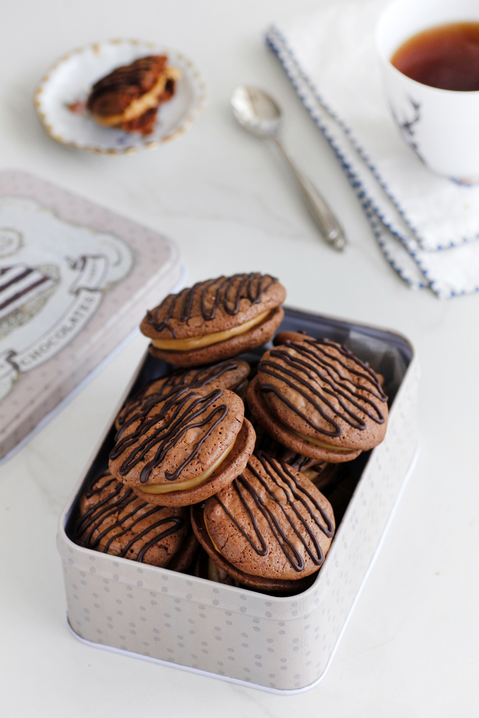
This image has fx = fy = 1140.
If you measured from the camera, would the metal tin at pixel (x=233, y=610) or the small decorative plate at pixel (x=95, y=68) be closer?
the metal tin
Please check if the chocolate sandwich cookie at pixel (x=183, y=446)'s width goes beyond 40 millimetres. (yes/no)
yes
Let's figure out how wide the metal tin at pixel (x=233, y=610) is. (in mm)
about 140 millimetres
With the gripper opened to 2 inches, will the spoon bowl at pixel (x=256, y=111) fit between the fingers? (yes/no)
yes
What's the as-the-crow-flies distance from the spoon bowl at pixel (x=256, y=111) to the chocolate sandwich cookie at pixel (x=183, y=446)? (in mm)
about 325 millimetres
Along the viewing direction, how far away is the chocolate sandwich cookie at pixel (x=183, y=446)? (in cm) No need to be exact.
about 46 centimetres
